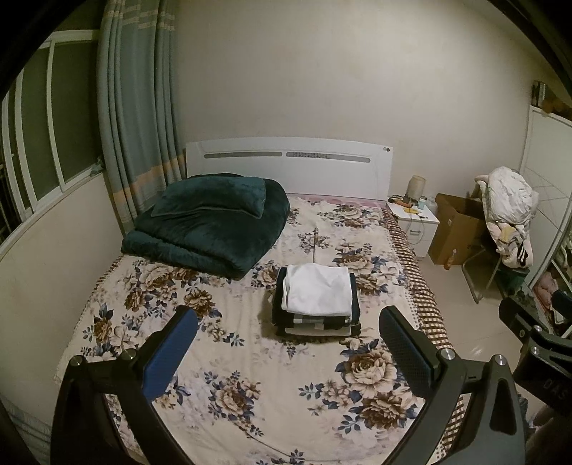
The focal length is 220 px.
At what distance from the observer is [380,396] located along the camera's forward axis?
1.726ft

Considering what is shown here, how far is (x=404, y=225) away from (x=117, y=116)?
2295mm

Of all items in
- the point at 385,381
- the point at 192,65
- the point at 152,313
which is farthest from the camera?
the point at 192,65

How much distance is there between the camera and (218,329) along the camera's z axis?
77.2cm

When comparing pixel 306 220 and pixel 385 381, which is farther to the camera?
pixel 306 220

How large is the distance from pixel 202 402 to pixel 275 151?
1.767 metres

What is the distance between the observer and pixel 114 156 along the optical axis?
105.5cm

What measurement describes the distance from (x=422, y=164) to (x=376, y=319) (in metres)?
1.581

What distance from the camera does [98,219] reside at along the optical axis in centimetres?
107.7

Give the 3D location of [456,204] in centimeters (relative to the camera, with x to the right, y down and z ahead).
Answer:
(180.2, -35.1, 173.9)

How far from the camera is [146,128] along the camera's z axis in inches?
51.30

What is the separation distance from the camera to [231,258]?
966 mm

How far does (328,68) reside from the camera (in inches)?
51.36

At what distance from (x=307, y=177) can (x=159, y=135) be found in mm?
1351

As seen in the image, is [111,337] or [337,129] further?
[337,129]

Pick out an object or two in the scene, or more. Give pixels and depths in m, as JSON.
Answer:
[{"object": "floral bedsheet", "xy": [250, 375], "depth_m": 0.628}, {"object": "folded dark green blanket", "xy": [211, 225], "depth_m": 1.085}]

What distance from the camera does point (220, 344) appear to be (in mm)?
721

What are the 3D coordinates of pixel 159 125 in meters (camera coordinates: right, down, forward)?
(-1.054, -0.961, 1.450)
